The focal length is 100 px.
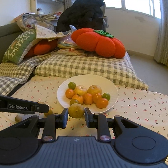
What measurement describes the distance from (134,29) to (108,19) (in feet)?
2.056

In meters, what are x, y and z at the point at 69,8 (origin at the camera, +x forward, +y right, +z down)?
(1.042, -0.175, -1.068)

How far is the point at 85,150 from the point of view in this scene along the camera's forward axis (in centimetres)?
4.5

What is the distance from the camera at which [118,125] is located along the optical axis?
73 mm

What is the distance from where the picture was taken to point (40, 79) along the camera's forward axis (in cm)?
48.6

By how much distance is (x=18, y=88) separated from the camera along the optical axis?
0.427 meters

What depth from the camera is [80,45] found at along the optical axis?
0.523m

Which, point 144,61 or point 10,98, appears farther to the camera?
point 144,61

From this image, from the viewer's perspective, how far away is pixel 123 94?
37.7cm

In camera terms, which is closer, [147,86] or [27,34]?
[147,86]

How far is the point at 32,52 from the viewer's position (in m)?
0.609

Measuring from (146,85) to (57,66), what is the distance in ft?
1.525

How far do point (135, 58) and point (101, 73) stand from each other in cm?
188.5

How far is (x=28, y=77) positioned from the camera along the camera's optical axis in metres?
0.474

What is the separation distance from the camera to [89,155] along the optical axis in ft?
0.134

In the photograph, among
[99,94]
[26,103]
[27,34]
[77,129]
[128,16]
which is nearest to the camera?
[26,103]

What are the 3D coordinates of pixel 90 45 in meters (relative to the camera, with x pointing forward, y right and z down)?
(0.497, 0.037, -0.211)

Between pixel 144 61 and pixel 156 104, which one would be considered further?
pixel 144 61

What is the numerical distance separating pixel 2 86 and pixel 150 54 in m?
2.653

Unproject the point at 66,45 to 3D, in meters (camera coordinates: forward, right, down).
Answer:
(0.659, -0.125, -0.282)

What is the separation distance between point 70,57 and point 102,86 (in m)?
0.271

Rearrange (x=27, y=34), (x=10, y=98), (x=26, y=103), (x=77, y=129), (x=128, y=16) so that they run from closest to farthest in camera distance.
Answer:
(x=10, y=98), (x=26, y=103), (x=77, y=129), (x=27, y=34), (x=128, y=16)

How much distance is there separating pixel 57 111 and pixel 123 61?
44.6cm
